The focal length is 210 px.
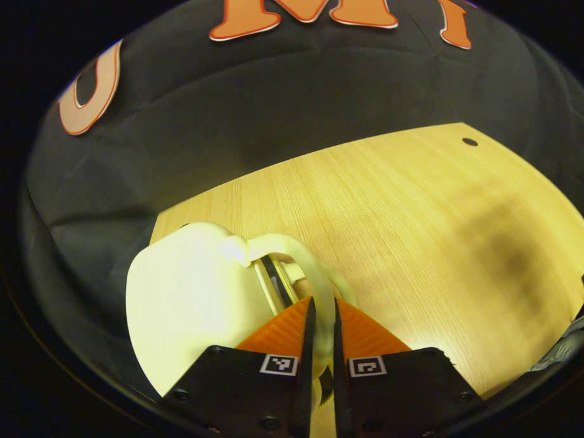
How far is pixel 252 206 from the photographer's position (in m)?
0.457

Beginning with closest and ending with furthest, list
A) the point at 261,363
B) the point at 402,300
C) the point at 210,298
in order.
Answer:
the point at 261,363 < the point at 210,298 < the point at 402,300

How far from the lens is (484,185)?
0.911 ft

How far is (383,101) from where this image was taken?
0.382m

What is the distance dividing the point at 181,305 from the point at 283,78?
437mm

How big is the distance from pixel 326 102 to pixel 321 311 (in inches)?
17.18

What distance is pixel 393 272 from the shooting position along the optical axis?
259 mm

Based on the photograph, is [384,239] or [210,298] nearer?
[210,298]

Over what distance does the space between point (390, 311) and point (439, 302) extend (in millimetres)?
72

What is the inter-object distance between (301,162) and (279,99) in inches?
7.61

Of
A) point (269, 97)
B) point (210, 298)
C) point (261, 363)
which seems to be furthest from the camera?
point (269, 97)

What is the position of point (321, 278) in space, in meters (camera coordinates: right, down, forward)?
(0.020, 0.050, 0.142)

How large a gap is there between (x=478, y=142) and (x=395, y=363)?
658 mm

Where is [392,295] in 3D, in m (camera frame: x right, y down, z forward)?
(0.135, 0.122, 0.238)

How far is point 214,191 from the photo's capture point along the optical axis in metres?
0.540

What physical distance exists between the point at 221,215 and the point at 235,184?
10.9 centimetres

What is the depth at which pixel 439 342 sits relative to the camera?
0.165m

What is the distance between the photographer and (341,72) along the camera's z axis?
0.306 m

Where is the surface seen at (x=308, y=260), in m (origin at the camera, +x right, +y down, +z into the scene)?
(0.012, 0.036, 0.153)

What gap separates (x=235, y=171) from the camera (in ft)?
1.650

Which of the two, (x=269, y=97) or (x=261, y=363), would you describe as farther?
(x=269, y=97)

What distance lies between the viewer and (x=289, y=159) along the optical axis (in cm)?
50.3

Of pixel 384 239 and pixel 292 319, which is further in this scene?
pixel 384 239
